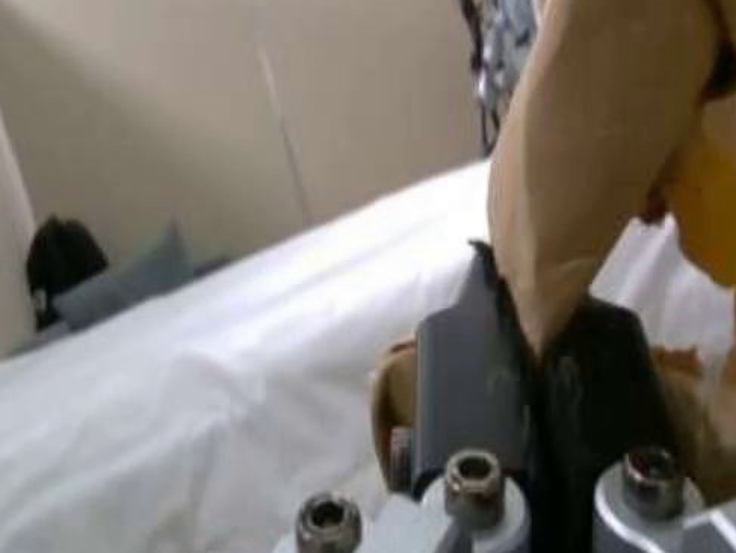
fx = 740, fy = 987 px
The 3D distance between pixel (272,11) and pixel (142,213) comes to 0.90 metres.
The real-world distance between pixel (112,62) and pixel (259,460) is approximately 3.03 metres.
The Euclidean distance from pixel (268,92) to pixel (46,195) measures 1.00 metres.
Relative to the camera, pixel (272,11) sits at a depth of 3.46 metres.
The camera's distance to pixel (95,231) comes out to 3.33 metres.
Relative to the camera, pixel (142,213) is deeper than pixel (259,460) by 2.68 metres.
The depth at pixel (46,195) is 3.33 metres.
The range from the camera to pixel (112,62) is 3.40 metres.
